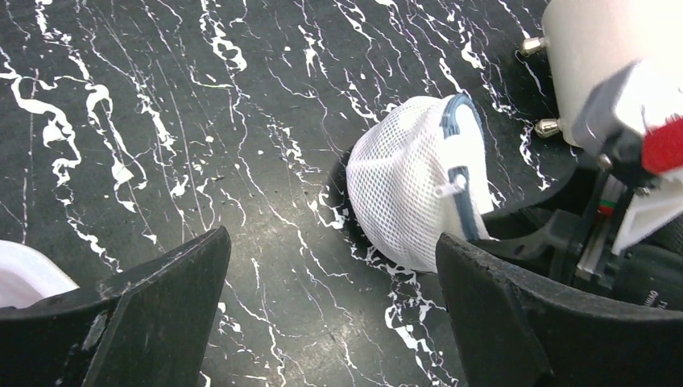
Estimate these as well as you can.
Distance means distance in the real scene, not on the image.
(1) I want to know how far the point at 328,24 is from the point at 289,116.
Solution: Looks like 0.132 metres.
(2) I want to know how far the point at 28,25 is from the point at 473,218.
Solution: Looks like 0.408 metres.
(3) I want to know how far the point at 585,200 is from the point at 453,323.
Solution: Looks like 0.148 metres.
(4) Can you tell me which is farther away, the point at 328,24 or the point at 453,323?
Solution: The point at 328,24, I'd say.
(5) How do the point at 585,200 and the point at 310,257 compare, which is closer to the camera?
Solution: The point at 585,200 is closer.
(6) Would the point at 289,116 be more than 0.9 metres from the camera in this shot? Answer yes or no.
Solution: no
